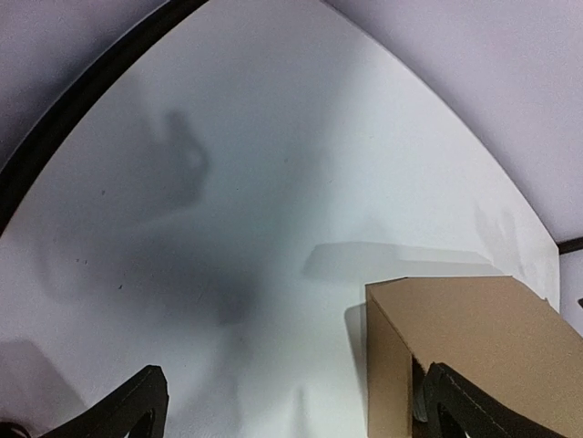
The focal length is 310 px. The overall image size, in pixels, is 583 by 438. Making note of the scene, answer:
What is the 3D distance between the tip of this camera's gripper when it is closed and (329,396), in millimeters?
230

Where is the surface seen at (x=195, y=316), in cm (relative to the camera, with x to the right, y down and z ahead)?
(-7.5, 8.1, 25.0)

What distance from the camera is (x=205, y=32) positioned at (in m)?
0.333

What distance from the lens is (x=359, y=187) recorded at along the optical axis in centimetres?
36.7

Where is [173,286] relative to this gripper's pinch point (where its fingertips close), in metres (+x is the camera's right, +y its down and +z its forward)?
(-0.095, 0.002, 0.156)

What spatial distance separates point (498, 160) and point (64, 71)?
855mm

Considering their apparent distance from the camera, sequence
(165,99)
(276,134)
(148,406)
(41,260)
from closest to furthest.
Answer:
(148,406)
(41,260)
(165,99)
(276,134)

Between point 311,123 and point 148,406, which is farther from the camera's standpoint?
point 311,123

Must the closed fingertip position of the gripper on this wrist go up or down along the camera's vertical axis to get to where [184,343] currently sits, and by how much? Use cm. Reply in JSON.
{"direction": "down", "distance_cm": 4.9}

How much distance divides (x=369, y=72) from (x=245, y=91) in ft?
0.759

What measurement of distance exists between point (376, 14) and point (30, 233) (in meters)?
0.618

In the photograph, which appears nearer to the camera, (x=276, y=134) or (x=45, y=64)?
(x=45, y=64)

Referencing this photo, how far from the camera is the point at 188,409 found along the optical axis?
22.3cm

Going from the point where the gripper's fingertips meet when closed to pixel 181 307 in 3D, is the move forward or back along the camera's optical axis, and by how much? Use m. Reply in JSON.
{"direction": "forward", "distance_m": 0.154}

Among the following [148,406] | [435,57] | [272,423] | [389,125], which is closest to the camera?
[148,406]

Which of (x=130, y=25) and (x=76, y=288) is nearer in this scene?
(x=76, y=288)

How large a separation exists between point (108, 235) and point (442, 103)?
0.601 meters

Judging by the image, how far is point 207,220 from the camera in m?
0.277

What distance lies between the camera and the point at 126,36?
0.291m

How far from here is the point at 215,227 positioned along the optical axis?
27.8 centimetres

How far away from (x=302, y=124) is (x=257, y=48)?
0.121 m

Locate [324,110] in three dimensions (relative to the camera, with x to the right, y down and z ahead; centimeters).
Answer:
(5.2, -13.8, 37.8)

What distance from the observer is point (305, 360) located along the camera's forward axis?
0.281 m

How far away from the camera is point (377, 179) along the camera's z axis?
386 mm

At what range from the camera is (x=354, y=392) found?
0.964 feet

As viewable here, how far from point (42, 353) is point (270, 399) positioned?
0.669 feet

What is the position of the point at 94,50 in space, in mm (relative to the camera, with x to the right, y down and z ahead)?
(-206, -183, 262)
